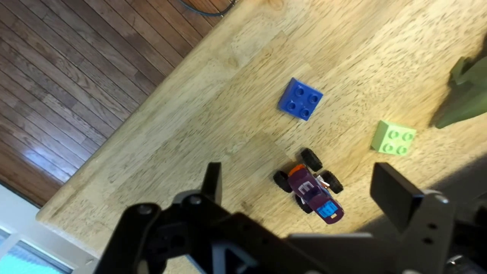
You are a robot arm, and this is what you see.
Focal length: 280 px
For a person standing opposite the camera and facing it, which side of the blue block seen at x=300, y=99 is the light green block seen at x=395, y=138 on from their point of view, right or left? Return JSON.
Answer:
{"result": "left"}
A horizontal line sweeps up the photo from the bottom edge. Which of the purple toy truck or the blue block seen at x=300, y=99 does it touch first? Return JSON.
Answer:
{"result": "the purple toy truck"}
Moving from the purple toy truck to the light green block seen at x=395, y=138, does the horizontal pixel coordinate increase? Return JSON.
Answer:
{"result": "yes"}
